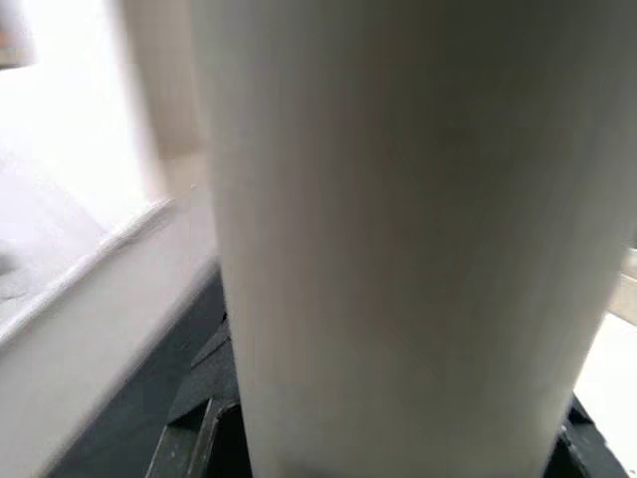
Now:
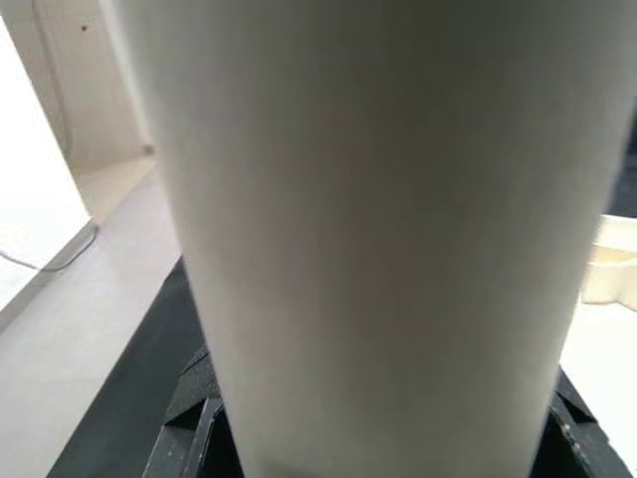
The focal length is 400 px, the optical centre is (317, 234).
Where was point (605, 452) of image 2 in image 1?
on the gripper
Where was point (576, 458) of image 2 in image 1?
on the gripper
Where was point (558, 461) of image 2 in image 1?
on the gripper
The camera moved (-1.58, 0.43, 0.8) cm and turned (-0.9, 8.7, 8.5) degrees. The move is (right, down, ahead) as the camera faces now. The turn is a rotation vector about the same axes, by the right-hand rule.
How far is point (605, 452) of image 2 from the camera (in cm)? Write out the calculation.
In image 1: it moves with the camera, so can't triangulate
Estimated depth ≈ 5.9 cm
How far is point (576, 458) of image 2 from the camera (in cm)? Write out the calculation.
In image 1: it moves with the camera, so can't triangulate
Estimated depth ≈ 5.8 cm
